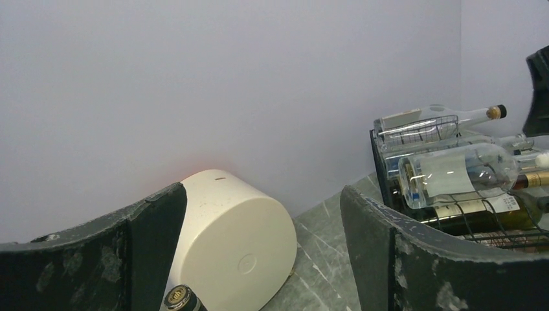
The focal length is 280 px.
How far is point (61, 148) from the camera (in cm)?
49.5
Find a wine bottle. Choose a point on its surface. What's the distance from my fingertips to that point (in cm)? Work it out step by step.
Where the fingertips would meet: at (262, 190), depth ≈ 14.9 cm
Wine bottle: at (471, 172), depth ≈ 49.6 cm
Ahead = object depth − fingertip depth = 49.6 − 14.9 = 34.7 cm
Right of the fingertips ≈ 36.1 cm
Down from the fingertips ≈ 0.9 cm
Distance = √(ahead² + right² + down²) = √(34.7² + 36.1² + 0.9²) = 50.1 cm
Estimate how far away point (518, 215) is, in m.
0.472
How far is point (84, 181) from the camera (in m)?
0.526
